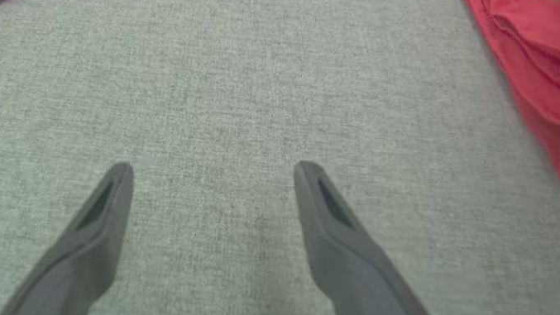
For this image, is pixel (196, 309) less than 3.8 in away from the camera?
No
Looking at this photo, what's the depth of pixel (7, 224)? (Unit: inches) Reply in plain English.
Pixel (7, 224) has a depth from the camera of 4.8 in.
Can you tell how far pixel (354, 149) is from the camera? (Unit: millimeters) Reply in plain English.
Pixel (354, 149) appears at a camera distance of 167 mm.
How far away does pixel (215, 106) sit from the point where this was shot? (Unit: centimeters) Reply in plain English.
From where the picture was taken, pixel (215, 106) is about 16.5 cm away.
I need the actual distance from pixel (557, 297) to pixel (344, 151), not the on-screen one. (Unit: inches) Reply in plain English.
The distance from pixel (557, 297) to pixel (344, 151) is 3.5 in.
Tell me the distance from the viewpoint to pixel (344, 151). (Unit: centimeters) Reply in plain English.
From where the picture was taken, pixel (344, 151) is about 16.5 cm away.
